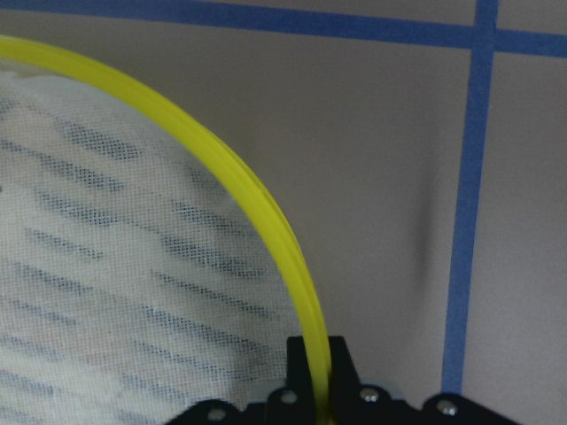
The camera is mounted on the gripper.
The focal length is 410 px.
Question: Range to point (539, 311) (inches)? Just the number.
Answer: 7.4

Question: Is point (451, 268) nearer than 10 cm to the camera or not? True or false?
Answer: False

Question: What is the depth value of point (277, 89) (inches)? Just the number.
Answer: 6.9

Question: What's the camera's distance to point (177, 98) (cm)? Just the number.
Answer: 17.4

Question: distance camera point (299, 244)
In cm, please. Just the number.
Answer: 18.1

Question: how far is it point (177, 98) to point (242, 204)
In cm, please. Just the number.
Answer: 7.5

